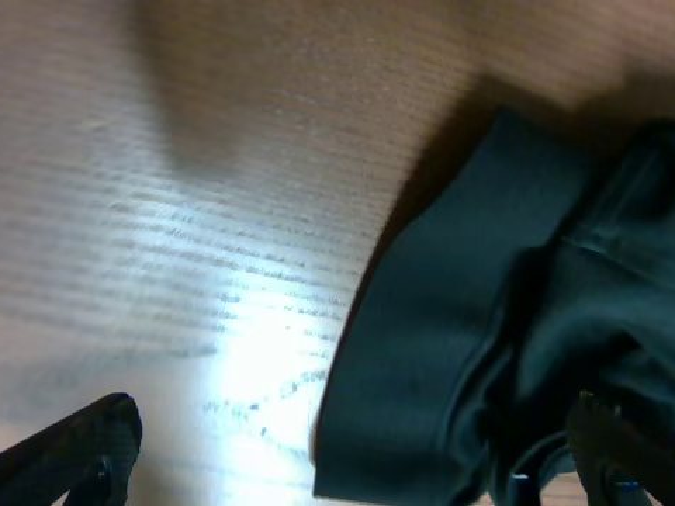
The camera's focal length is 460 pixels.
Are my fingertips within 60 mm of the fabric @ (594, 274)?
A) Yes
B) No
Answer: B)
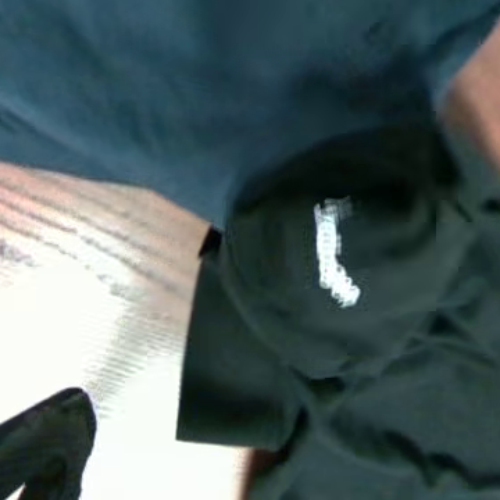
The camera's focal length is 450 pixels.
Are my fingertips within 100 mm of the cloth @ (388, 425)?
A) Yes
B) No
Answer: B)
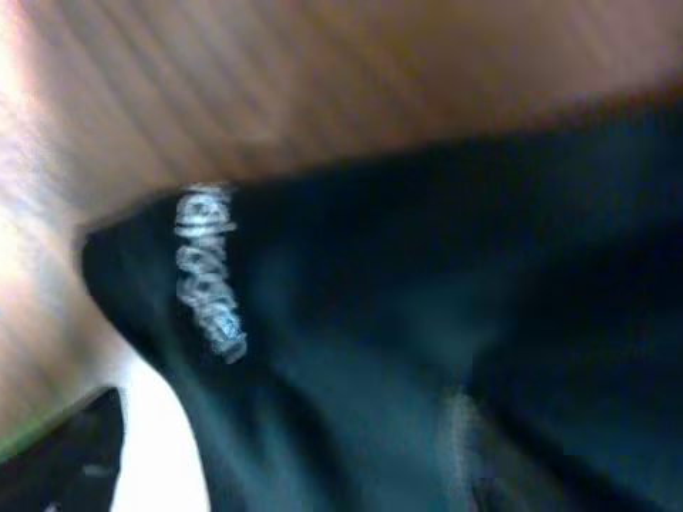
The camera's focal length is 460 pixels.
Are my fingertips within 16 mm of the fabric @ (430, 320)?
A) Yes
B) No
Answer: B)
